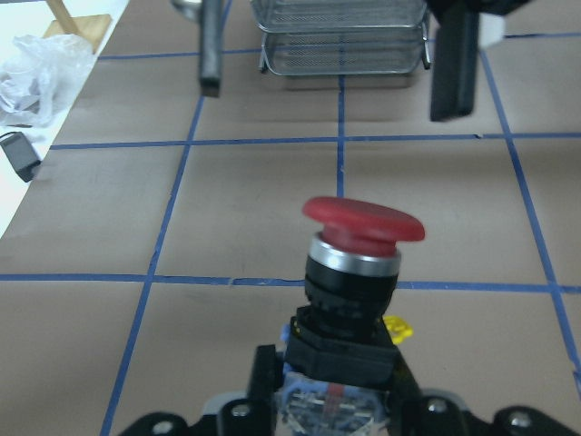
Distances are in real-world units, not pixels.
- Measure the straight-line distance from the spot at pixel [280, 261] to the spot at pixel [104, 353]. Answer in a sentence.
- The spot at pixel [104, 353] lies at a distance from the spot at pixel [280, 261] of about 22.9 cm.
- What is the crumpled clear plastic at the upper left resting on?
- The crumpled clear plastic is resting on a white surface.
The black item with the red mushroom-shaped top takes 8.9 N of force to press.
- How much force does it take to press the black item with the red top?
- It takes 8.9 N of force to press.
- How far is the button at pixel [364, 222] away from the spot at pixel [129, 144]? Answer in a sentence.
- A straight line from the button at pixel [364, 222] to the spot at pixel [129, 144] would be 63.4 cm long.
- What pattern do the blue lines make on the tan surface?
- A grid of large rectangles
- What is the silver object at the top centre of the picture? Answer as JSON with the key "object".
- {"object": "wire rack"}
